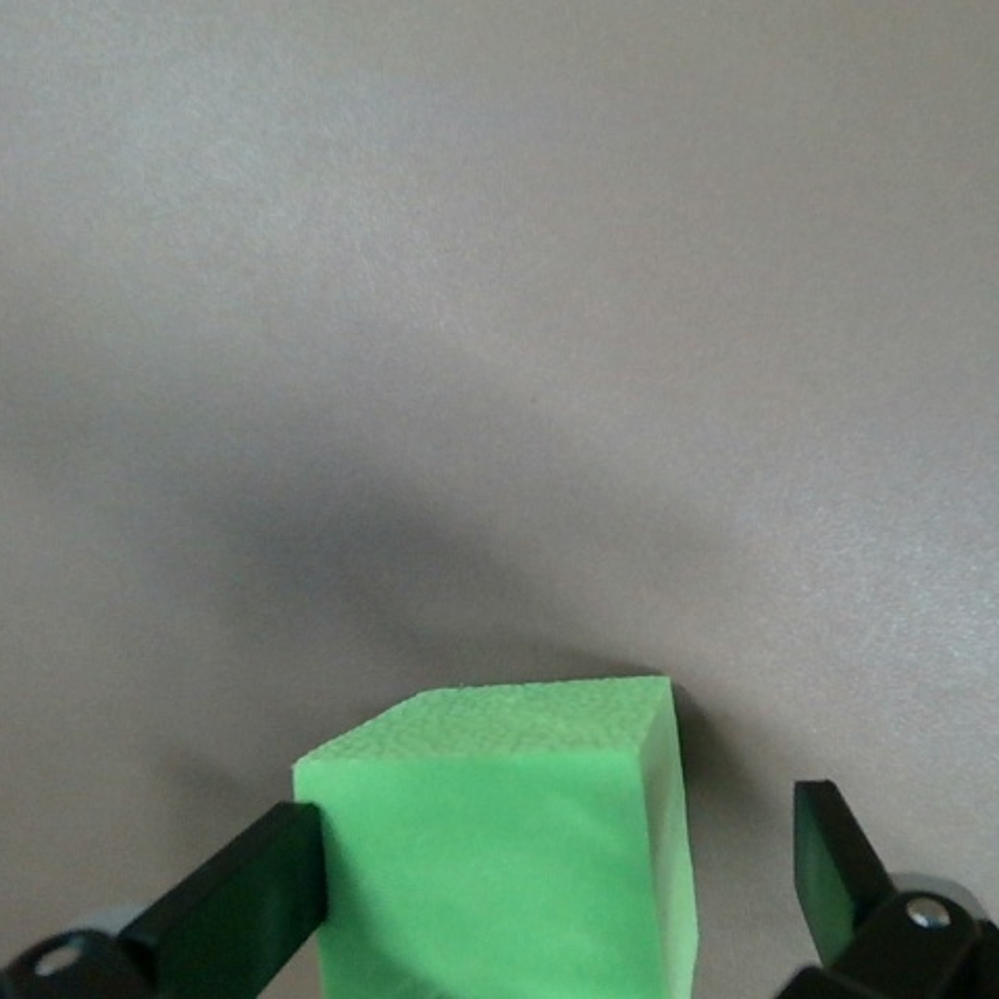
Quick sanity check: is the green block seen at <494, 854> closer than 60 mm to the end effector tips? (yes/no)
Yes
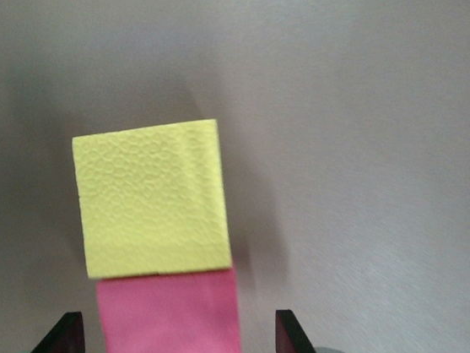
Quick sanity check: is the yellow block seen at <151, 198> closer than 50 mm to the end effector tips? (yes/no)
No
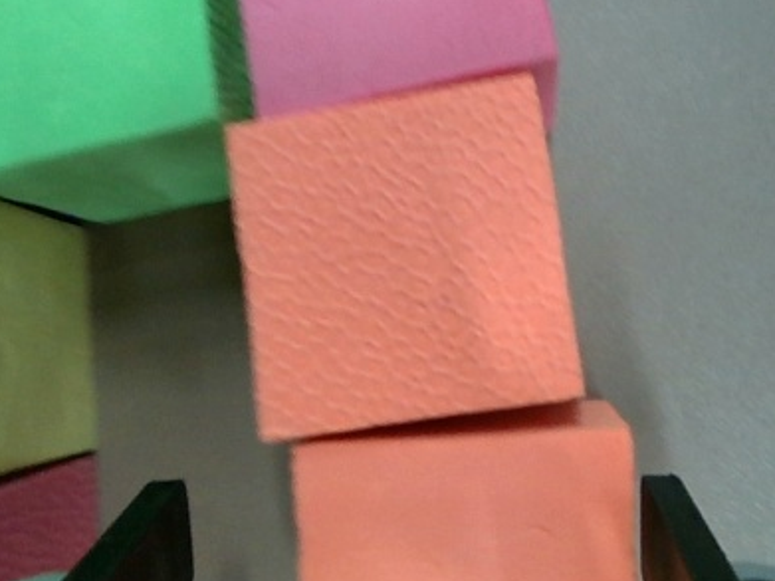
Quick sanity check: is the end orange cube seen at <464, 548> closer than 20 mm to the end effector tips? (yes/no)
No
